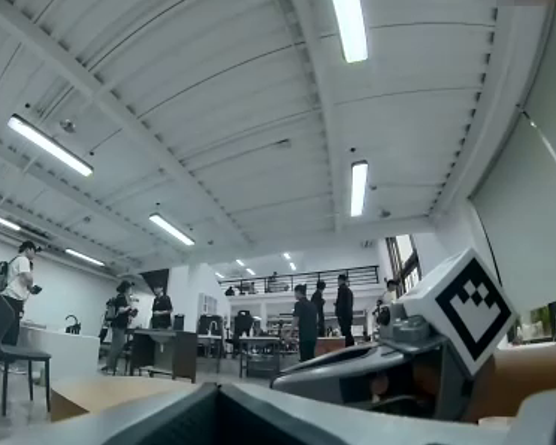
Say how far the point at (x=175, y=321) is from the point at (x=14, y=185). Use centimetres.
Approximately 397.9 centimetres

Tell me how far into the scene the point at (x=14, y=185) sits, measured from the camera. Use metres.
Approximately 2.284 metres

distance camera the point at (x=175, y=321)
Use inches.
Approximately 145.5 inches

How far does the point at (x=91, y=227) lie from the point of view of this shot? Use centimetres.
Approximately 372.0 centimetres

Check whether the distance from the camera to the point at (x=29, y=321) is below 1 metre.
No

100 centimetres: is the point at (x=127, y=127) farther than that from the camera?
Yes

